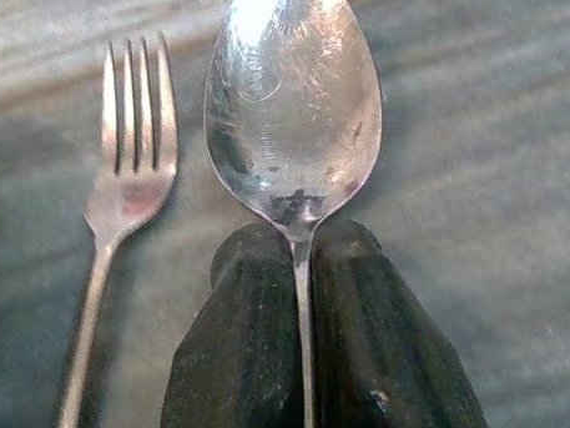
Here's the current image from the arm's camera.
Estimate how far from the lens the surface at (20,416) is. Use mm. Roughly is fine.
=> 93 mm
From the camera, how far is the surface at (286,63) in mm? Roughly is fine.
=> 122 mm
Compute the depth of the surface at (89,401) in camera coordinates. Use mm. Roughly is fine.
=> 97 mm
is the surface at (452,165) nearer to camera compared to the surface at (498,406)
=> no
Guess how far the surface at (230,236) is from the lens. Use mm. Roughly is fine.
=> 103 mm
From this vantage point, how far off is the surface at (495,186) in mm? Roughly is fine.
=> 107 mm
